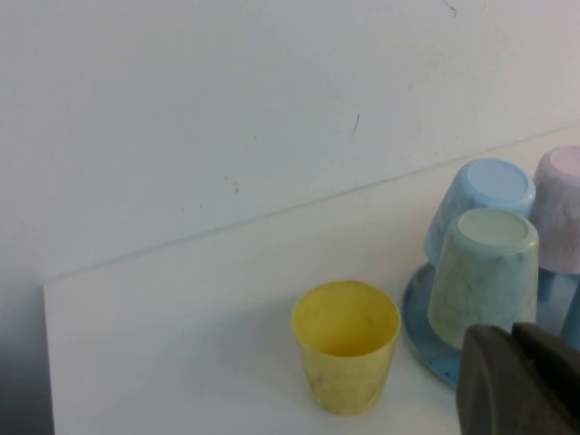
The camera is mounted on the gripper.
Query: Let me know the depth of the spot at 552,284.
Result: About 52.0 centimetres
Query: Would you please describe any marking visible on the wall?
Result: The pale wall has a short, dark scuff mark on it.
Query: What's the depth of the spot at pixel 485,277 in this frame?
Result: About 37.8 centimetres
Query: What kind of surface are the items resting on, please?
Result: A plain white surface beside a wall
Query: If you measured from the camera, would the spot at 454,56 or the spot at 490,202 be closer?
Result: The spot at 490,202
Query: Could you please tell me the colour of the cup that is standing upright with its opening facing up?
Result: Yellow
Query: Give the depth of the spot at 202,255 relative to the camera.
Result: About 60.9 centimetres
